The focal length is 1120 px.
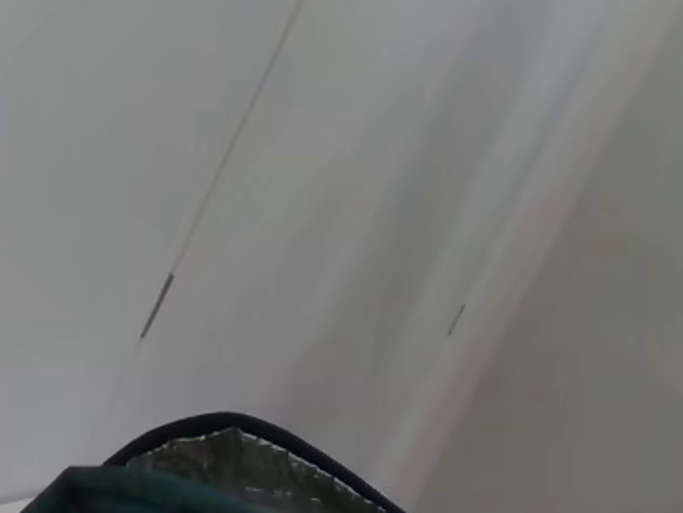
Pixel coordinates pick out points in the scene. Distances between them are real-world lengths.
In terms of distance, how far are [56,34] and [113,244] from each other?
5.87 inches

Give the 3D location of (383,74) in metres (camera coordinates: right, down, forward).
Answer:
(0.029, -0.127, 0.787)

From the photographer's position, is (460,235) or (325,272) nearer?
(325,272)

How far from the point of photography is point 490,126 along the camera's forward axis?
108.1cm

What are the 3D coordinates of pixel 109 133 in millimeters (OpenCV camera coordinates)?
(-110, -58, 526)

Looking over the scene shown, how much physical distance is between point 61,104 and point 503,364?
1272 mm

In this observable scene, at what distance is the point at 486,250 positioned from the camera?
1313 mm

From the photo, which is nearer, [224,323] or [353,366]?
[224,323]

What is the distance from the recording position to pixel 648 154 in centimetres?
164.5

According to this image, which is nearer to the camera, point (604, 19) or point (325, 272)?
point (325, 272)

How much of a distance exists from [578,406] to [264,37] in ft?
3.751

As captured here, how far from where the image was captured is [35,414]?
1.954 feet

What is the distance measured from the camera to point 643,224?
163.9 centimetres

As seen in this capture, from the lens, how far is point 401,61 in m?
0.804

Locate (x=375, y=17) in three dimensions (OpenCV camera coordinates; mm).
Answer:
(22, -155, 729)

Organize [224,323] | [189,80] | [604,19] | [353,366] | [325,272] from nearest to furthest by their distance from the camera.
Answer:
[189,80] → [224,323] → [325,272] → [353,366] → [604,19]

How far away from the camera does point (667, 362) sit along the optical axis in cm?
161.0

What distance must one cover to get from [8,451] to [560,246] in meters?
1.196

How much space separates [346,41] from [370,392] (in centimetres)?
54.3

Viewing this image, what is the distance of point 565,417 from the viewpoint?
64.82 inches

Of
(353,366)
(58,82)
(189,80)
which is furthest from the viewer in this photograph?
(353,366)

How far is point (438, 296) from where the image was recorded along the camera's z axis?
1226 mm

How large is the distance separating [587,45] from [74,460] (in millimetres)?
817
